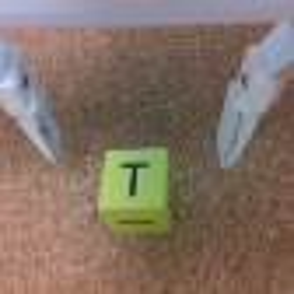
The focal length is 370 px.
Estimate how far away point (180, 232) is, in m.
0.205
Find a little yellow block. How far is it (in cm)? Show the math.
Position in the image: (138, 190)
Opposite edges: (99, 190), (169, 190)
Size in the image = 169 - 99 = 70 px
Real size: about 3.5 cm
Distance = focal length * real size / size in the image = 370 * 3.5 / 70 = 18.5 cm
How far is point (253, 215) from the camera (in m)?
0.205
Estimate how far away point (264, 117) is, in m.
0.241
